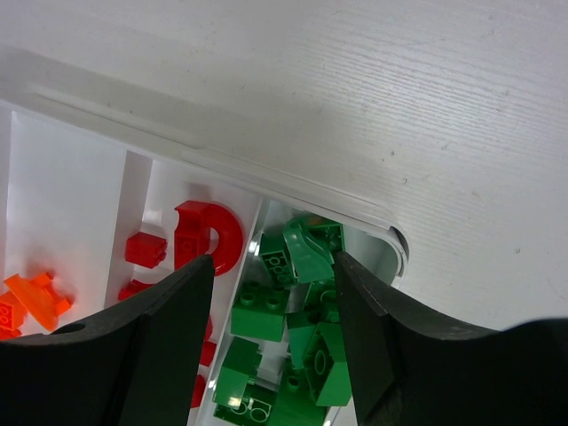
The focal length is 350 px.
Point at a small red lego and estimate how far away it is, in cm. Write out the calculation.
Pixel: (145, 248)
Endpoints: (126, 245), (165, 255)
Size in pixels = √((165 - 126)² + (255 - 245)²) = 40 px
Real size ≈ 2.6 cm
Depth = focal length · real size / size in pixels = 350 · 2.6 / 40 = 22.8 cm
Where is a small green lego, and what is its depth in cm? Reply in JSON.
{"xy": [324, 358], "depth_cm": 19.4}
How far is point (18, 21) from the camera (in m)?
0.216
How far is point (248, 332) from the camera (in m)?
0.212
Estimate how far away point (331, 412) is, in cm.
21.6
